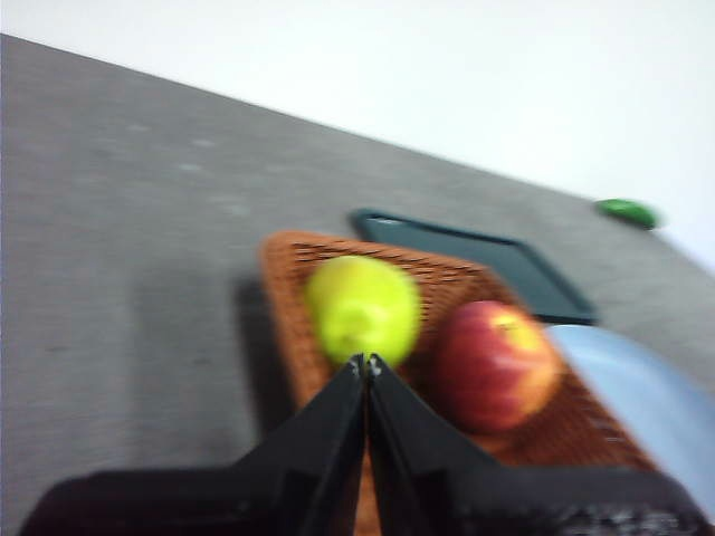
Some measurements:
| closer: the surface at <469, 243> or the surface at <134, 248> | surface at <134, 248> |
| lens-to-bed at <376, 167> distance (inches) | not in view |
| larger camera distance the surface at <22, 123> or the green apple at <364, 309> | surface at <22, 123> |
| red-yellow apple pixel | <495, 364> |
